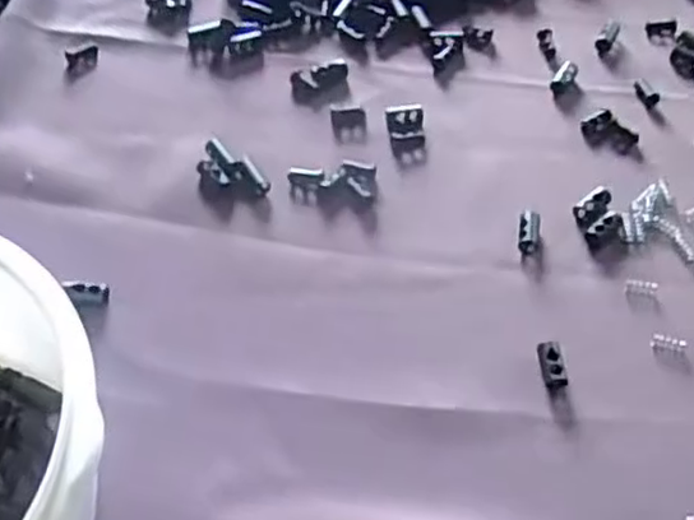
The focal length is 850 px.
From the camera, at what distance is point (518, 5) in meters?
0.475

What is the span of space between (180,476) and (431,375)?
0.102 meters

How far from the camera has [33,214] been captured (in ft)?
1.227

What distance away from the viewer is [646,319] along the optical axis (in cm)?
35.5

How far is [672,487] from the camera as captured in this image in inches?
12.24

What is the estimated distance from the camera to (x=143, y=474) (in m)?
0.306

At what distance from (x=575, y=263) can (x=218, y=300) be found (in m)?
0.155

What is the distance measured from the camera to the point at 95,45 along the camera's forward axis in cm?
44.0

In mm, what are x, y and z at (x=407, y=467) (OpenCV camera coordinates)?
(22, 76, 312)

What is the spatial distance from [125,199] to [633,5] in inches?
11.68

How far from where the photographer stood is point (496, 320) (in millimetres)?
351

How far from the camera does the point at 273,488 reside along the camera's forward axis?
1.007 ft

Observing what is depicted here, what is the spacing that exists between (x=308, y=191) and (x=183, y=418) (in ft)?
0.397

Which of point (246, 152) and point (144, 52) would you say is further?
point (144, 52)

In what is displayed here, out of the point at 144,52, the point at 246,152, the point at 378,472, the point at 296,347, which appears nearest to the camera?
the point at 378,472

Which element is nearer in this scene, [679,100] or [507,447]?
[507,447]

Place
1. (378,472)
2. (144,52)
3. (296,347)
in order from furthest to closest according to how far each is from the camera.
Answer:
(144,52), (296,347), (378,472)

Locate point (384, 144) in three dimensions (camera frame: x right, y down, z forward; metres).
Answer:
(0.018, -0.055, 0.408)

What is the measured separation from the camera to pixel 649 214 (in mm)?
385

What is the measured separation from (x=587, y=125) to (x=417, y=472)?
0.659ft

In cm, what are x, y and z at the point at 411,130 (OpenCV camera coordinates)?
(3.1, -6.3, 41.3)

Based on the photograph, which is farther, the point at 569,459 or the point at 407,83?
the point at 407,83

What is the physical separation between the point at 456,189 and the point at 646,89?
12.2 centimetres
